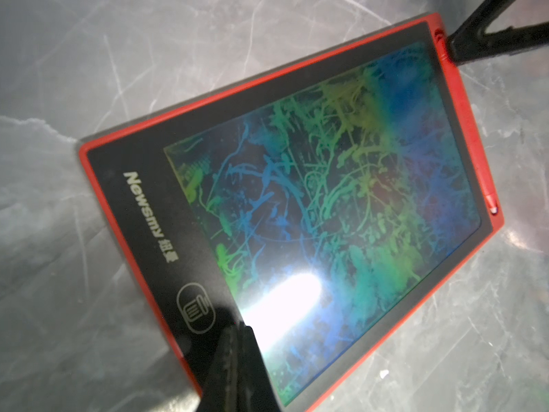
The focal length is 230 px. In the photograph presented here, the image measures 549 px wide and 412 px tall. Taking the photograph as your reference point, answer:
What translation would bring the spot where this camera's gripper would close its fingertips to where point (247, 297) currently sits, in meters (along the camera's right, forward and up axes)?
(0.000, 0.005, 0.013)

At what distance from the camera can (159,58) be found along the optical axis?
0.291 feet

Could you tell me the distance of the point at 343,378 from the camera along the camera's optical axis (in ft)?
0.399

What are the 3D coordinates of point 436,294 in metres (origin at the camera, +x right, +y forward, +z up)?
(0.098, 0.156, -0.051)

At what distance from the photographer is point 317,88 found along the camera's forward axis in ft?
0.394

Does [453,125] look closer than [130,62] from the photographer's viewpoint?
No

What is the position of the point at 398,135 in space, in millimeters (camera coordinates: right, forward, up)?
(70, 143, 38)

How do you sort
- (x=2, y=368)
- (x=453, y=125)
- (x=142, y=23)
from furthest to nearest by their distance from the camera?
(x=453, y=125) → (x=142, y=23) → (x=2, y=368)

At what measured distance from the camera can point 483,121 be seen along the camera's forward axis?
182mm

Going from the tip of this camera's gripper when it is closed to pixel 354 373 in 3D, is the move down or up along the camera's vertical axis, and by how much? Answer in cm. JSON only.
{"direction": "down", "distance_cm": 3.2}

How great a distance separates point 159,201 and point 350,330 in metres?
0.110

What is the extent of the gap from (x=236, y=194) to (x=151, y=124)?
0.043 meters

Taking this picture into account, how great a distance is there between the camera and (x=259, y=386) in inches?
2.50

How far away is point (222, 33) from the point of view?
0.331 ft

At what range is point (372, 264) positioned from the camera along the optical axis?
0.131 m

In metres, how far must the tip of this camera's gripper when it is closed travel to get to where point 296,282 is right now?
0.032

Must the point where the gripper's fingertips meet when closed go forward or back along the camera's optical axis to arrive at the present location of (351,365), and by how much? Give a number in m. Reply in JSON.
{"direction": "forward", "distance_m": 0.030}

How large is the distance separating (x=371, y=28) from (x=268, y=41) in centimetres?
6.7

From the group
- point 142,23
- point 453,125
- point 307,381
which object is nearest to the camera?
point 142,23

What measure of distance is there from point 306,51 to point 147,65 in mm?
78

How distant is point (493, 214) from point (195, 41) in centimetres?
21.5

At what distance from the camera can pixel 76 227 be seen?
0.245 ft

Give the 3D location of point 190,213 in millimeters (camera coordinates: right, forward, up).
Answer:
(-35, 90, -3)

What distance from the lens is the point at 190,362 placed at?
0.289 ft

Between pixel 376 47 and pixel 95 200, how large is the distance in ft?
0.521

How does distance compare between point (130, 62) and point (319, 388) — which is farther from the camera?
point (319, 388)

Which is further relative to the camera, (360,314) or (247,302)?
(360,314)
